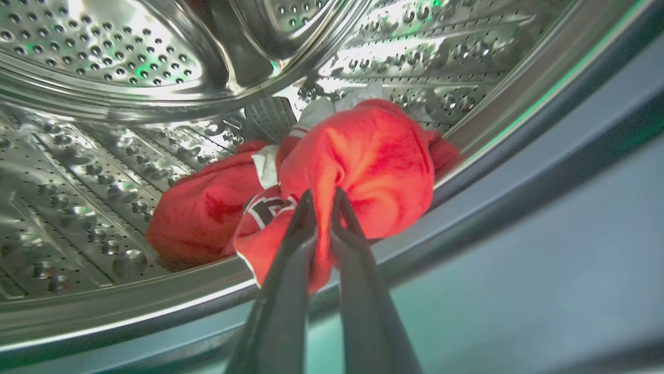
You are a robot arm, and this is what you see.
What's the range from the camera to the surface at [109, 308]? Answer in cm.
The camera is 13.1cm from the surface at [109, 308].
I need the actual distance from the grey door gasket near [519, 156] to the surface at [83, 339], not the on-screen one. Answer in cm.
It's about 23.1cm.
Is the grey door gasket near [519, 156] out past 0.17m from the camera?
no
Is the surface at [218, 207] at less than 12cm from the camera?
no
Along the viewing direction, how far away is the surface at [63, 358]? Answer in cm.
I'd estimate 10.9cm.
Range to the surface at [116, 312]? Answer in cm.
Maybe 13.0cm.
